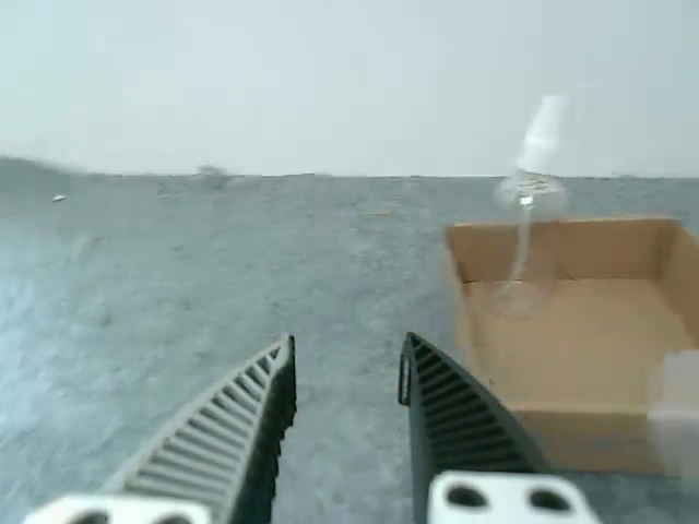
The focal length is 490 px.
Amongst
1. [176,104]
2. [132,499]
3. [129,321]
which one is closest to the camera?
[132,499]

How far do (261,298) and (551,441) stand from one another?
220mm

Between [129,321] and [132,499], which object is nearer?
[132,499]

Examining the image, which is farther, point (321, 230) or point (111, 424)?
point (321, 230)

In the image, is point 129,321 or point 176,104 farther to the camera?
point 176,104

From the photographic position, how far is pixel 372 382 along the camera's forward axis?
304mm

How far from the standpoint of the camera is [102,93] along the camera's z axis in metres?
0.507

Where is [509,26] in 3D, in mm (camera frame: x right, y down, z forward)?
(135, -202, 415)

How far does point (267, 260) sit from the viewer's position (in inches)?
16.25

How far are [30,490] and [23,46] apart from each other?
431mm

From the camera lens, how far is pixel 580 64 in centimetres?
43.1

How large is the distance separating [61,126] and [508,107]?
47.0cm

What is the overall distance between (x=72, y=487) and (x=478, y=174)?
43.5cm

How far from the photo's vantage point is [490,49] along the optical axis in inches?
16.92

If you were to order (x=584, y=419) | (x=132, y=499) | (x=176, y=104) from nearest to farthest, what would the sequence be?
(x=132, y=499)
(x=584, y=419)
(x=176, y=104)

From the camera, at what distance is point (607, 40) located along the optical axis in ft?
1.358

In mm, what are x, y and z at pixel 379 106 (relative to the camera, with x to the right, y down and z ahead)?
(30, -157, 481)

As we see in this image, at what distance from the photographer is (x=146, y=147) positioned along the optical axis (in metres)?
0.545

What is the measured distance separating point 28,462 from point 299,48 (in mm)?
380

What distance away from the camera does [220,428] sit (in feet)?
0.304

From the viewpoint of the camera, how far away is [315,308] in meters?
0.363

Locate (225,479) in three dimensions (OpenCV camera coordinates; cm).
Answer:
(-2.0, 3.5, 8.0)

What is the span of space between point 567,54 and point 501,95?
2.42 inches
